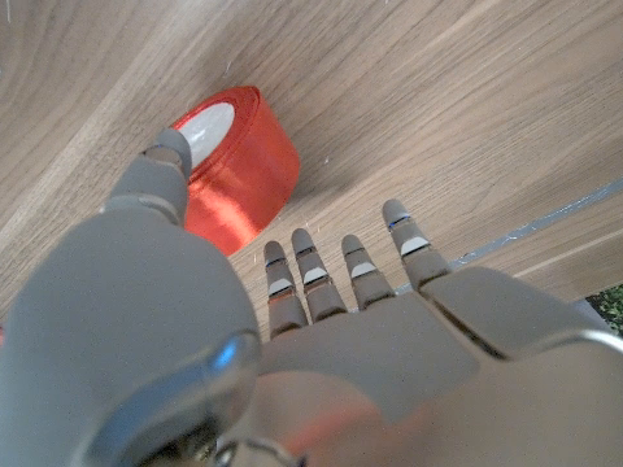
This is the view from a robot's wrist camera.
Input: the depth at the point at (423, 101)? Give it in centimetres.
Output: Roughly 22 centimetres.
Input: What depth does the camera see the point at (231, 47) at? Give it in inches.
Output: I'd estimate 7 inches.
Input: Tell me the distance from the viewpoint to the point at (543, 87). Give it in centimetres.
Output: It's 22 centimetres away.
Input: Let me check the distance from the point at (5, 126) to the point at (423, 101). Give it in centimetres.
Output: 28 centimetres or so.
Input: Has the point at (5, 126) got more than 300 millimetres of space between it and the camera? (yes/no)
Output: no
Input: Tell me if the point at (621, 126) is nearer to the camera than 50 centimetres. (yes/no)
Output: yes
